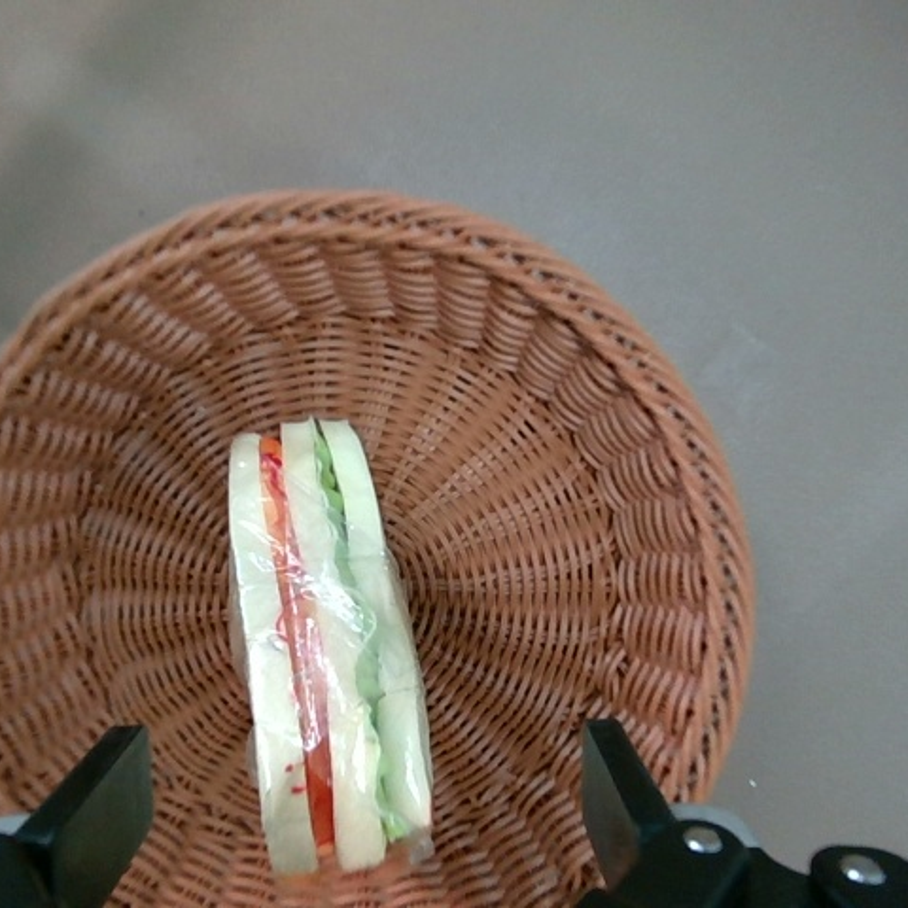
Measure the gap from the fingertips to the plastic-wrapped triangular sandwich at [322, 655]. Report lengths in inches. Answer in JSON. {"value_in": 2.1}
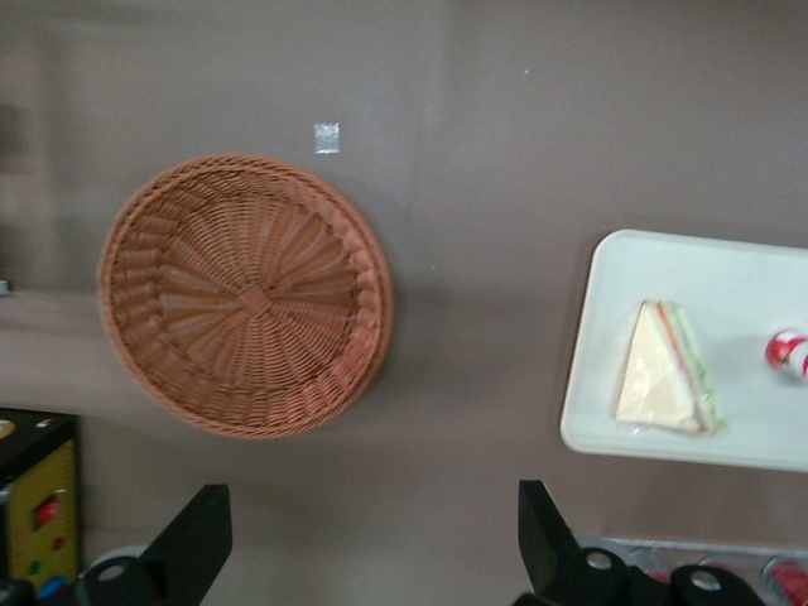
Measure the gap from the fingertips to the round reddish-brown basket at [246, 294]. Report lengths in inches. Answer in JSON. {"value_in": 16.2}
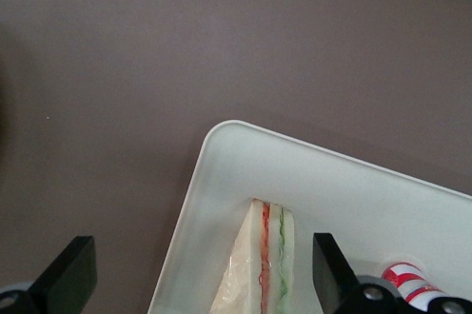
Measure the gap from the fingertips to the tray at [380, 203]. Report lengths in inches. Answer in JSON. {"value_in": 11.9}
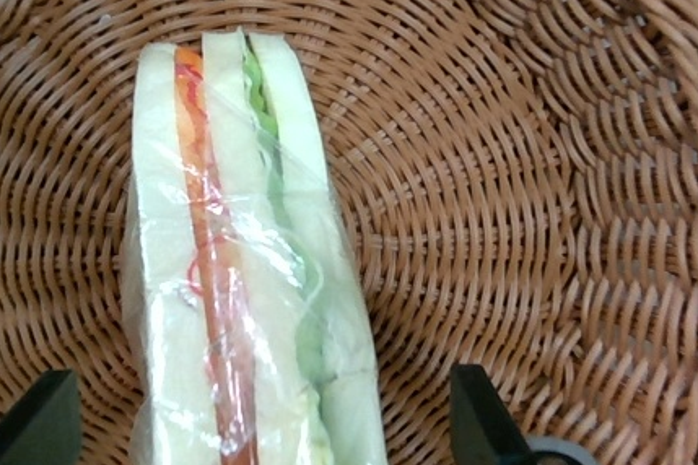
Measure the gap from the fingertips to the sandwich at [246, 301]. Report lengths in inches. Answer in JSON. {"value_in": 1.3}
